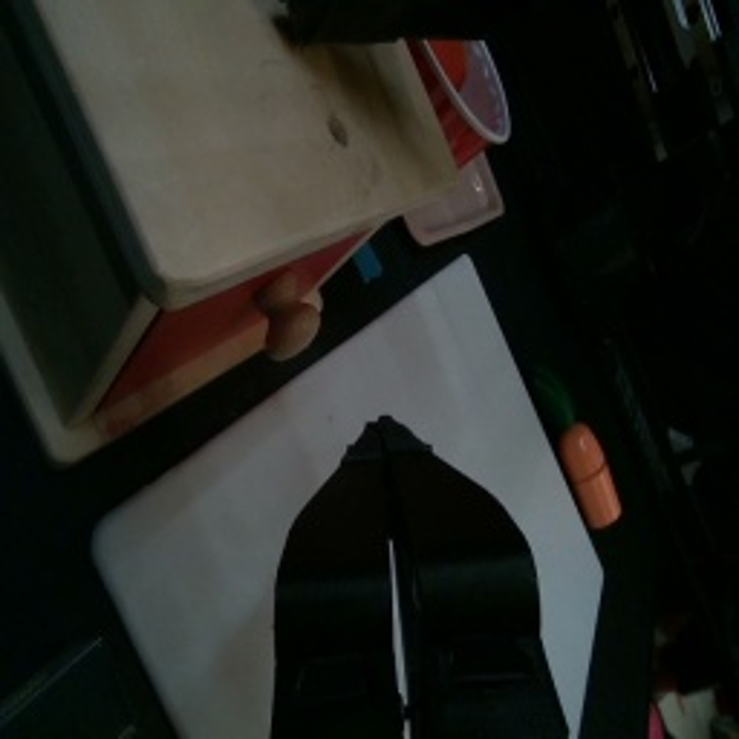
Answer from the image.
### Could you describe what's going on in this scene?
A black gripper with its fingers together points over a white board on a dark surface. Various household and toy-like items sit around the board, including a wooden piece of furniture at the upper left. The lighting is dim, and the background on the right is hard to make out.

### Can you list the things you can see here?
I can see a wooden box with a drawer, a white board, a toy carrot, a pink tray, a reddish container with a pale rim, a bit of blue tape and a black gripper.

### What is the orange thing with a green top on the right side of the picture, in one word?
Carrot

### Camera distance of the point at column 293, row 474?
22.1 centimeters

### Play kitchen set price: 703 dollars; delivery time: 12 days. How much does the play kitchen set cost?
The play kitchen set costs 703 dollars.

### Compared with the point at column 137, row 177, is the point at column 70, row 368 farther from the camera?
Yes

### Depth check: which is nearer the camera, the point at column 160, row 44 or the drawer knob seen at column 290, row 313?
The point at column 160, row 44

